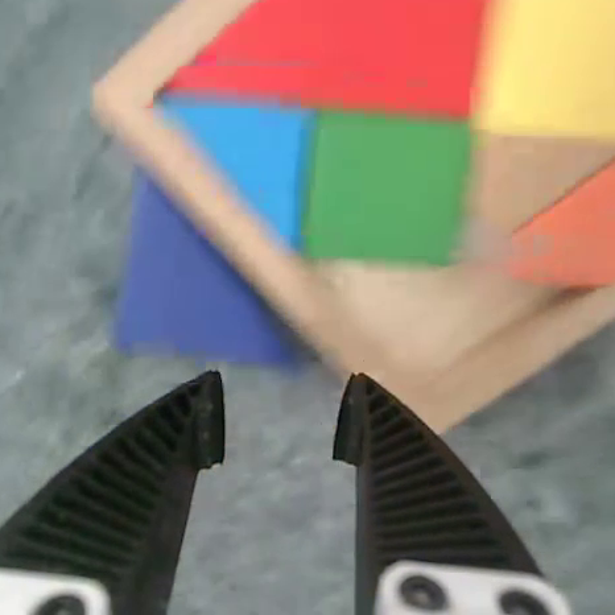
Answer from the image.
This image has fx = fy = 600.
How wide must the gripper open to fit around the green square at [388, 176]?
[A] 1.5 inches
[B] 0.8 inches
[A] 1.5 inches

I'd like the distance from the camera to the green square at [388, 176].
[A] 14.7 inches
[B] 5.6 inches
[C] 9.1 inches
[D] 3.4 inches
[B] 5.6 inches

